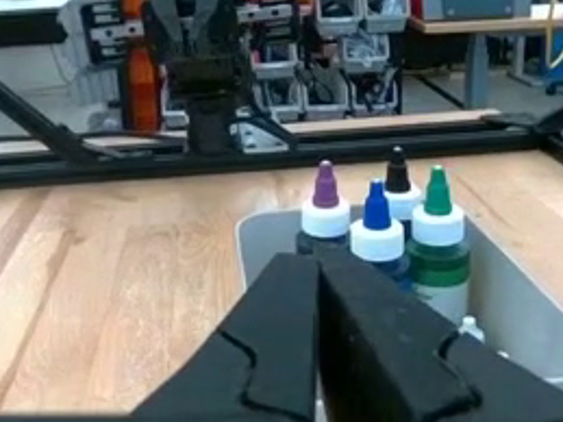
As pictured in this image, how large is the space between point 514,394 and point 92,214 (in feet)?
2.089

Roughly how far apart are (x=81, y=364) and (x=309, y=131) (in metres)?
0.481

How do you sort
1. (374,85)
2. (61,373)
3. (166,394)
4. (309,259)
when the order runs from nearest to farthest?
(166,394), (309,259), (61,373), (374,85)

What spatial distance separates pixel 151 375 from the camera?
1.394ft

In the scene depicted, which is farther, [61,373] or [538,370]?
[61,373]

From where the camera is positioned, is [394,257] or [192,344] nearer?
[394,257]

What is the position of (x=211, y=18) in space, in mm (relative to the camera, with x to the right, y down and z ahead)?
(-57, -156, 555)

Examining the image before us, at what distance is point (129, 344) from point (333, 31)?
190.6cm

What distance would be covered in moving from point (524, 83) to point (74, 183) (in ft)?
11.281

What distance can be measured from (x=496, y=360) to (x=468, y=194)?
62.3cm

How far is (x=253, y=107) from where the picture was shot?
789mm

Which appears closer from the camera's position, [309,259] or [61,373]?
[309,259]

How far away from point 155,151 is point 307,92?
166.1cm

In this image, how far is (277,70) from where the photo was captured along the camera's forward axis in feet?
7.597

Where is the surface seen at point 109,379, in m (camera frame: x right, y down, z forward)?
(-0.103, 0.099, 0.421)

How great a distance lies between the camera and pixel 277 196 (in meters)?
0.693

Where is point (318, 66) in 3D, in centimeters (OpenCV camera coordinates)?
(12.2, -49.3, 236.5)

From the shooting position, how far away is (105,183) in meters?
0.745

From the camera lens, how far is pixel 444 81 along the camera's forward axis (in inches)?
143.74

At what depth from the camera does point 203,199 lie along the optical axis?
69.4 centimetres

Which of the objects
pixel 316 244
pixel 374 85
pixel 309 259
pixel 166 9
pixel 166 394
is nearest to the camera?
pixel 166 394

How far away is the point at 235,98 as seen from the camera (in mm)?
760

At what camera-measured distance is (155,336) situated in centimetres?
46.5
